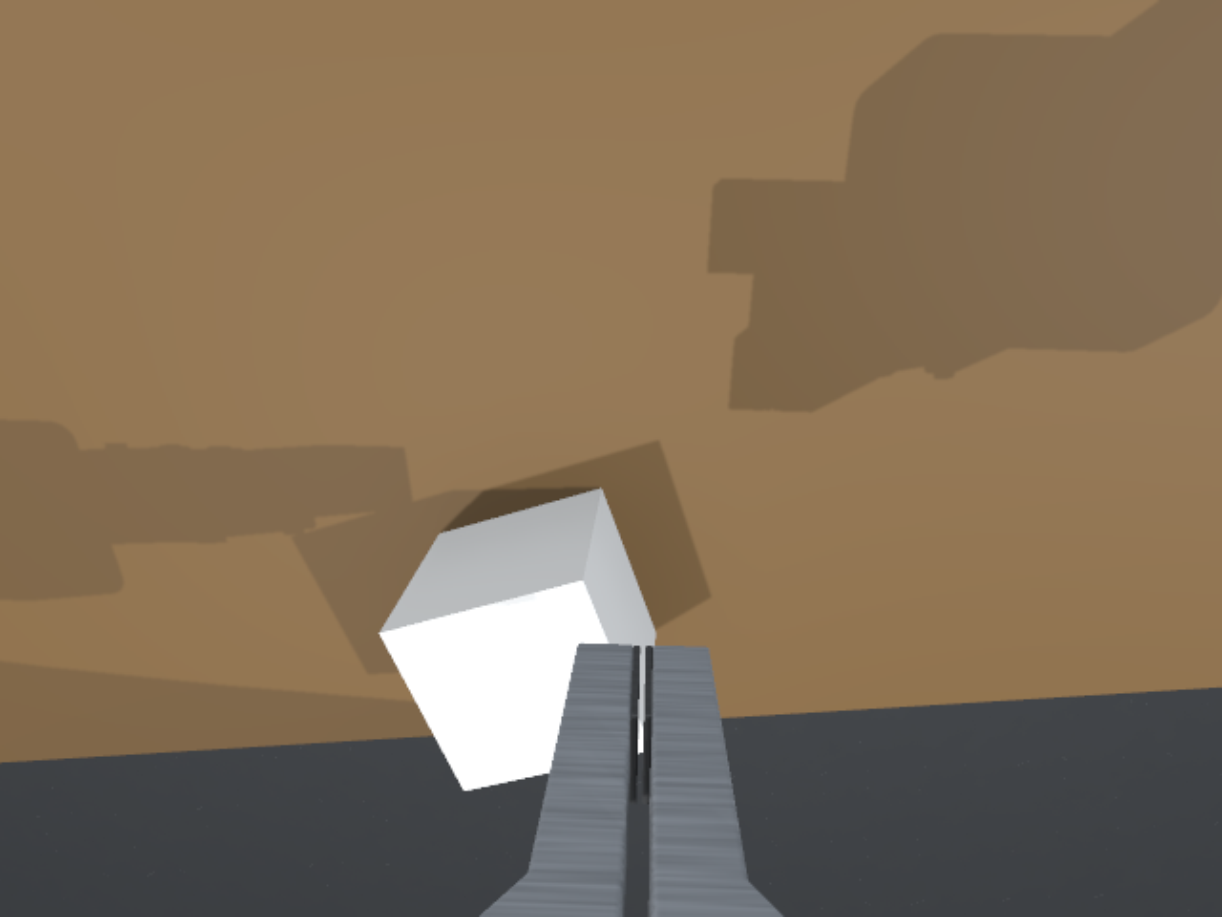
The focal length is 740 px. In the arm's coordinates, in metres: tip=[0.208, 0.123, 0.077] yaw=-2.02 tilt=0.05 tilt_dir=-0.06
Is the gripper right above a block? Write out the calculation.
Block: at (514, 631)
Going straight down, the gripper lands at: (653, 470)
Gap right in the picture: about -0.032 m
Gap up in the picture: about -0.021 m
Picture right, in the arm's axes = (cos(yaw), sin(yaw)) = (cos(-2.02), sin(-2.02)) = (-0.434, -0.901)
Picture up, in the arm's axes = (-sin(yaw), cos(yaw)) = (0.901, -0.434)
Move = gap right * picture right + gap up * picture up = -0.032 * (-0.434, -0.901) + (-0.021) * (0.901, -0.434) = (-0.005, 0.038) m
Target = tip + move = (0.208, 0.123) + (-0.005, 0.038) = (0.203, 0.161) m
Length of the move = sqrt((-0.005)^2 + 0.038^2) = 0.038 m
Lined up (within 0.02 m)? 0.038 >= 0.02, so no
